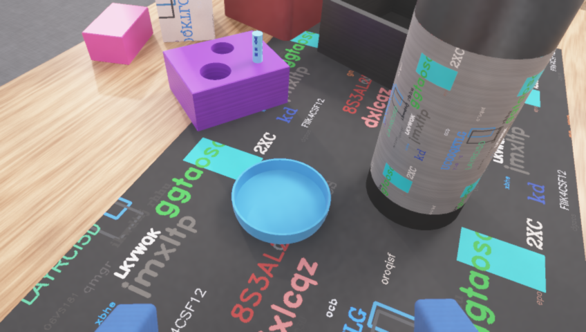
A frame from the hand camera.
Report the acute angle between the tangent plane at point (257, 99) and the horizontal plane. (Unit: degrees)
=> About 90°.
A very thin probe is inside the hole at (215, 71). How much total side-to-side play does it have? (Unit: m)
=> About 0.021 m.
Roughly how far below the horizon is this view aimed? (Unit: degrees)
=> About 46°.
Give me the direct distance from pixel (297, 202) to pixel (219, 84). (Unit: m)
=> About 0.093 m.
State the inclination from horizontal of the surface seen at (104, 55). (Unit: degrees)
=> About 90°.
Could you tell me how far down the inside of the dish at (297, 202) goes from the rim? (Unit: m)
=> About 0.008 m.
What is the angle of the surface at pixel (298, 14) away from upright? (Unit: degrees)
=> About 0°.
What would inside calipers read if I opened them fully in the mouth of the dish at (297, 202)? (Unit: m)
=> About 0.053 m.
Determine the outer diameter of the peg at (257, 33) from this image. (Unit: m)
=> About 0.007 m.
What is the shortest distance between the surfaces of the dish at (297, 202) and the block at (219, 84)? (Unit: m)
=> About 0.054 m.
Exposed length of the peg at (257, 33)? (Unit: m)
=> About 0.020 m.
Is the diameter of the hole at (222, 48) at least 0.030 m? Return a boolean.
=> False
